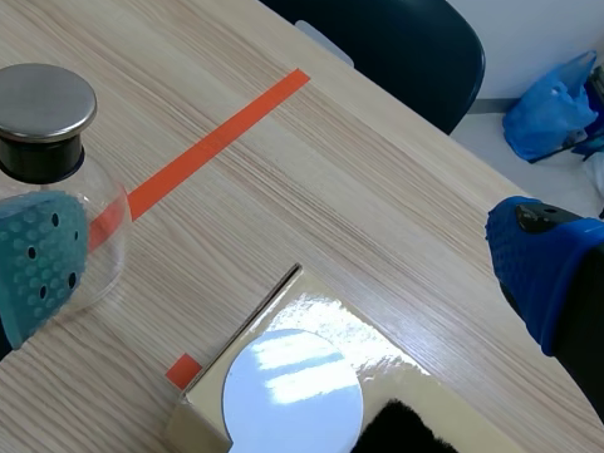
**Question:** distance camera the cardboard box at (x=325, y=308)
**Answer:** 27.2 centimetres

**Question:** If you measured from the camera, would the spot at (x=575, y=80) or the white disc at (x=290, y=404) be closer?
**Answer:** the white disc at (x=290, y=404)

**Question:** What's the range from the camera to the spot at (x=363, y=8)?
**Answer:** 60.8 centimetres

